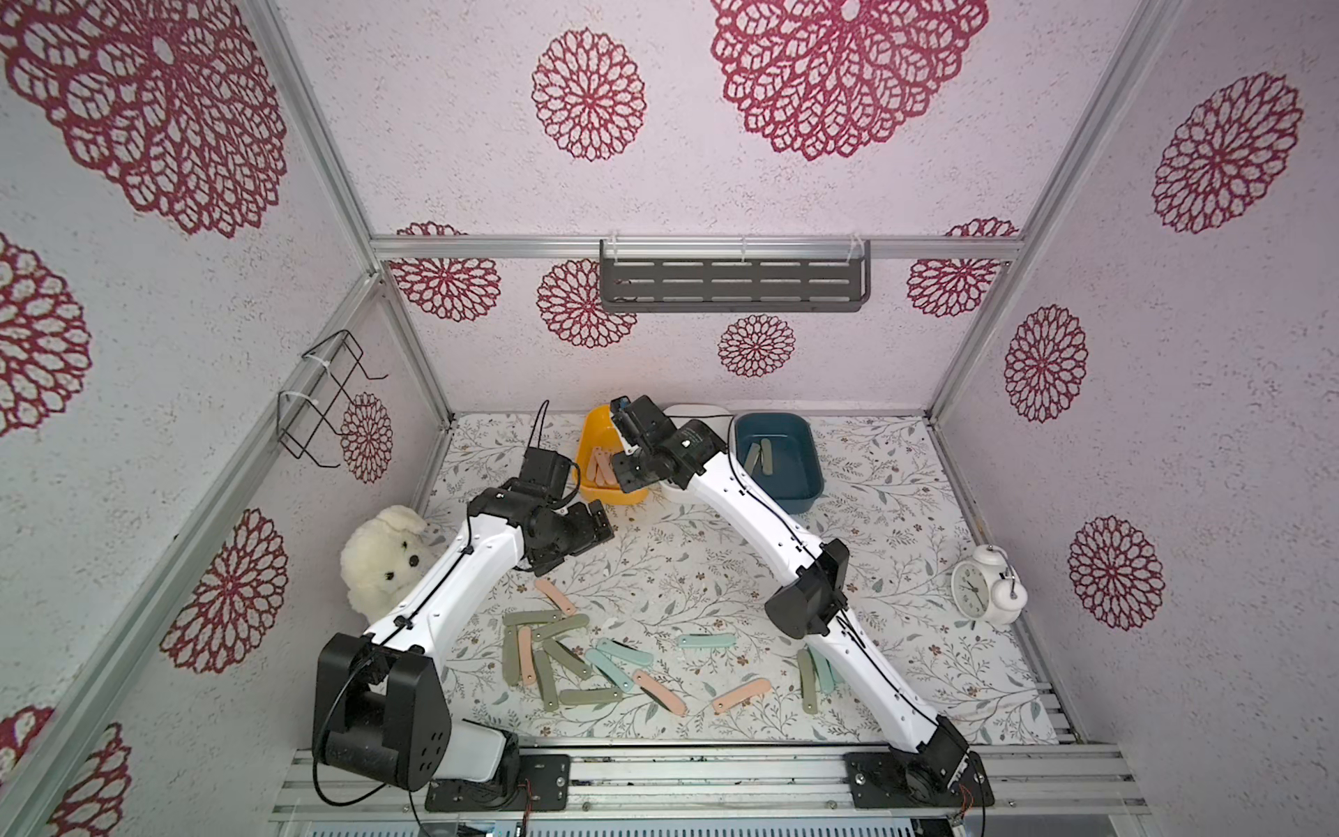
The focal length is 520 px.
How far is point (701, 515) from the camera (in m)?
1.061
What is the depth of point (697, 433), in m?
0.676
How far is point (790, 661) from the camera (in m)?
0.873
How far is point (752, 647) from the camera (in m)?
0.886
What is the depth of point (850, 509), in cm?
107.0
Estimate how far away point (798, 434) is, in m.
1.151
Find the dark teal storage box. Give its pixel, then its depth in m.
(790, 436), 1.172 m
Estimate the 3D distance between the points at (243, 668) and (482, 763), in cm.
36.2
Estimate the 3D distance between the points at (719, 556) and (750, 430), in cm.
29.7
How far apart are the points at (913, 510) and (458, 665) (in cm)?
90.9
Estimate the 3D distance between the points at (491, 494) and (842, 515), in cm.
72.6
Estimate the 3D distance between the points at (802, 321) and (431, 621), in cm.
92.5
